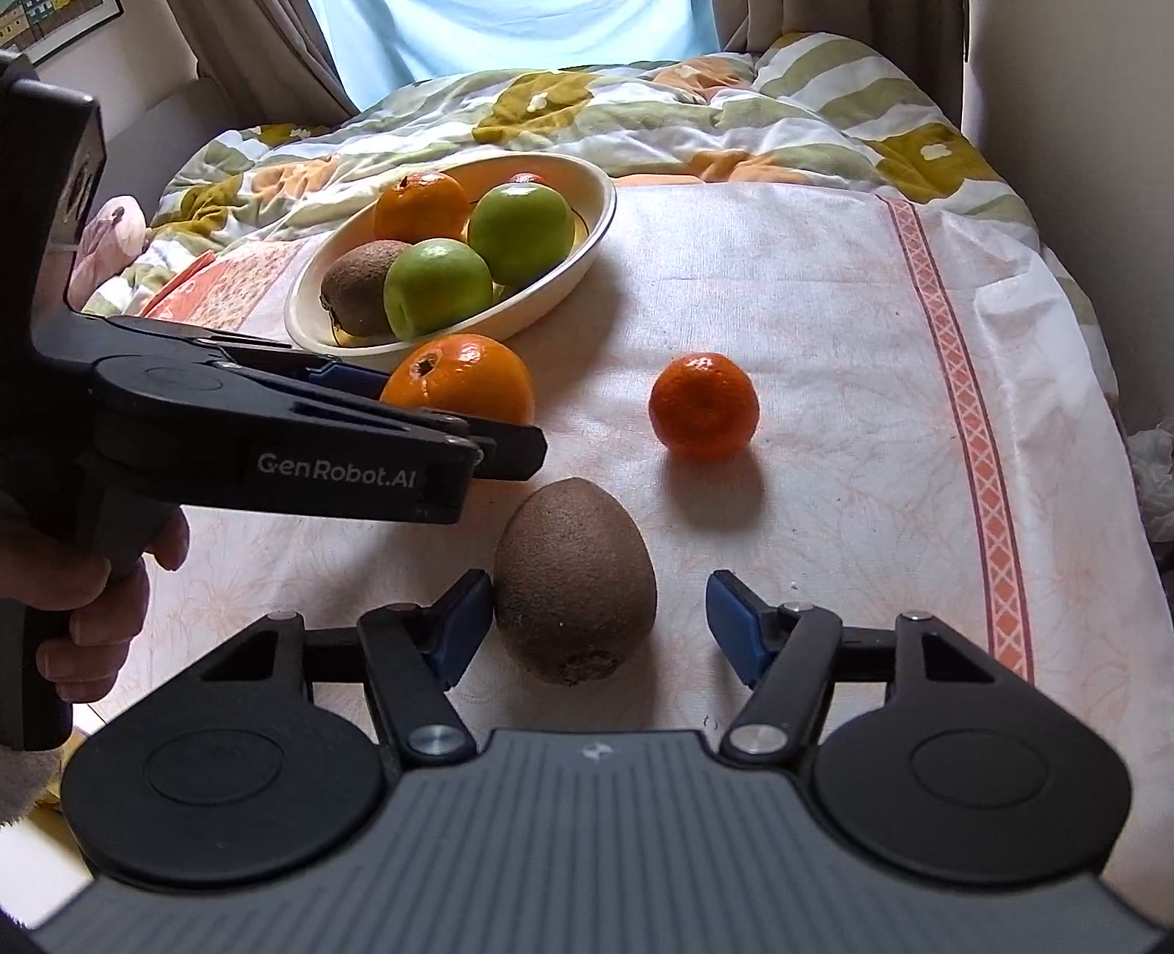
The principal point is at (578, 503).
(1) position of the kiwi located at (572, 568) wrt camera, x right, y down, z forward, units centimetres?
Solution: [-0.5, 3.1, 14.1]
